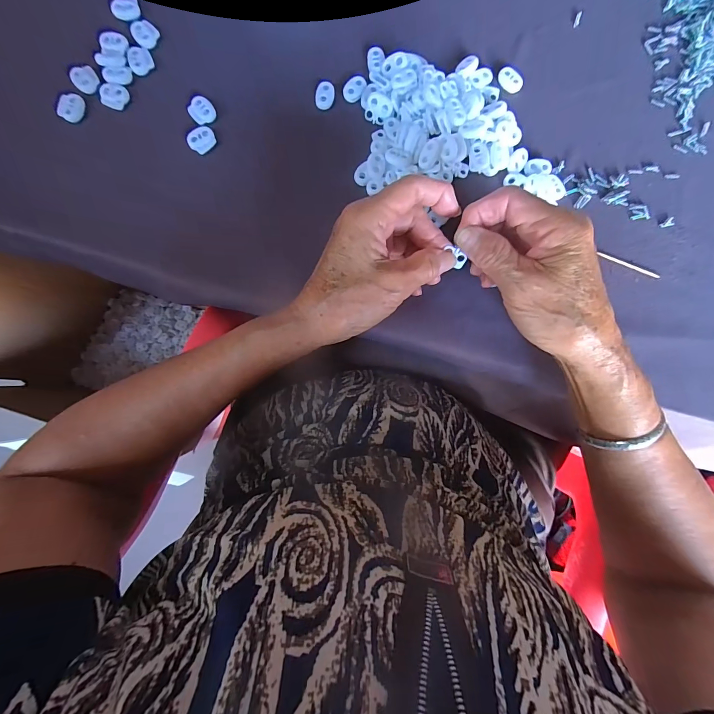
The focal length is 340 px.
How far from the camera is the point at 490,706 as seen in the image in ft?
0.443

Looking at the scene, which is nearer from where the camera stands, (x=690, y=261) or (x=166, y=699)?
(x=166, y=699)

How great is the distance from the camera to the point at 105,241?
29.2 cm

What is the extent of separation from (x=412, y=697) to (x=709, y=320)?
0.370 m

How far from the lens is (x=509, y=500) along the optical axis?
0.917ft

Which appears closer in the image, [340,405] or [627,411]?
[627,411]

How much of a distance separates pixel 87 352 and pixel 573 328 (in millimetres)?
871

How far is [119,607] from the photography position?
0.577 ft

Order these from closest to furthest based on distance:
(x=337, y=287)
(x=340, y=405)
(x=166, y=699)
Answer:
1. (x=166, y=699)
2. (x=337, y=287)
3. (x=340, y=405)

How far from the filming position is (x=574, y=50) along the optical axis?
1.016 ft

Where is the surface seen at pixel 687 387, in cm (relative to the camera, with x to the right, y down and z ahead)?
(28.7, 2.7, 29.7)

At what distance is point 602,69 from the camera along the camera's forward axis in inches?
12.13

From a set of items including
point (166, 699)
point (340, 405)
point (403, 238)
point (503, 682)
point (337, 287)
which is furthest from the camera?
point (340, 405)

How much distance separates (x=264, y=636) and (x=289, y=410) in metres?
0.188

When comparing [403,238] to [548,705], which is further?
[403,238]

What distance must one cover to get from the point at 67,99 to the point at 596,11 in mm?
464

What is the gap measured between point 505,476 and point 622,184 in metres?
0.272

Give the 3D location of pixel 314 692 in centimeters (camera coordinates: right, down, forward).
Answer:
(-1.5, 12.0, 12.2)

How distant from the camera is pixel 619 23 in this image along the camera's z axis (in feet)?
1.024

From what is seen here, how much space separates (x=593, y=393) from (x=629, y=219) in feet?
0.585

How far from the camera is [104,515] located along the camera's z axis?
23.9 cm

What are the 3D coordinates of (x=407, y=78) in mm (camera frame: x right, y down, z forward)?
(42, -230, 289)

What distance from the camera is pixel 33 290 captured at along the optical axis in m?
0.626
